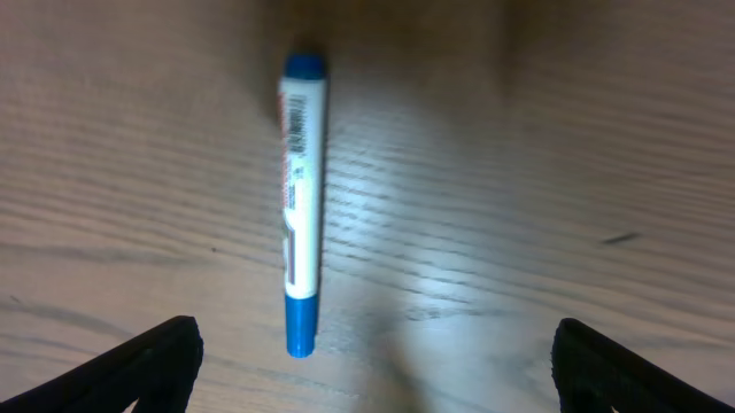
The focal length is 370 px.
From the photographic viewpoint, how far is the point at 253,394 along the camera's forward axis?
8.54 inches

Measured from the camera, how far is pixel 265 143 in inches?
5.97

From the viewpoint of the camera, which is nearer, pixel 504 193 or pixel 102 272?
pixel 504 193

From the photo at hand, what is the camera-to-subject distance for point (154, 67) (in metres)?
0.14

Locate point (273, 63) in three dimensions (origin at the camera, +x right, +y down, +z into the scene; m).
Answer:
(-0.036, -0.053, 0.138)

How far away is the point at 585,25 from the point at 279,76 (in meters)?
0.11

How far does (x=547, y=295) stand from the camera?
0.565 feet

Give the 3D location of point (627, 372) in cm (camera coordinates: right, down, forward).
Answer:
(4.7, 3.0, 6.7)

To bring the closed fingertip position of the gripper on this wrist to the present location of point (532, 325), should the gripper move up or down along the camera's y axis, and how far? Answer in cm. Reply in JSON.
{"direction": "down", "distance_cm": 2.4}

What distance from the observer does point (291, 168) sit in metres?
0.14

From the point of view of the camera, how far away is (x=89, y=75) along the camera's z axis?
0.14 meters

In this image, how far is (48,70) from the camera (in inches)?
5.72

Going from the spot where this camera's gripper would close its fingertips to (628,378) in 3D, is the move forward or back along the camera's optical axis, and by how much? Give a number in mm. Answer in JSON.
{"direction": "back", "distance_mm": 29}

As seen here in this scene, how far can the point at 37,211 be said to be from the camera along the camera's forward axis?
17.3 centimetres

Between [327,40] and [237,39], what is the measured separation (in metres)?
0.03

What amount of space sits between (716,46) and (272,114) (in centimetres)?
15.8

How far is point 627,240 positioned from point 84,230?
0.25 metres

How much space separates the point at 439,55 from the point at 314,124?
0.05 metres

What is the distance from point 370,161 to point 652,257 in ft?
0.42

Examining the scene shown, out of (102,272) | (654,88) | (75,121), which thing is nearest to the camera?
(654,88)

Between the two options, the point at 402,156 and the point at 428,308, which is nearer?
the point at 402,156

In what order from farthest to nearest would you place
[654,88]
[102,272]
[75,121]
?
[102,272] > [75,121] > [654,88]

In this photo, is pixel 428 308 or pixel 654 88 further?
pixel 428 308

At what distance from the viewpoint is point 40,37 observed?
14.0 centimetres

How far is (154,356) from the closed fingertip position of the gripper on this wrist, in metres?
0.05

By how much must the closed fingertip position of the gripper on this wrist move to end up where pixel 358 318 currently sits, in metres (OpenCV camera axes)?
(-0.005, 0.022, 0.091)

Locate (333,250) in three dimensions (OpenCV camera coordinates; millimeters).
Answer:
(-17, 20, 170)
